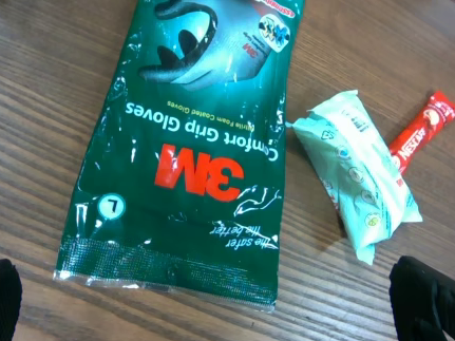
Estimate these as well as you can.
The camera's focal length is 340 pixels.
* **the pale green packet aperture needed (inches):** 2.1
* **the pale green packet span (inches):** 4.4
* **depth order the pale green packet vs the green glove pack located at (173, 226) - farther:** pale green packet
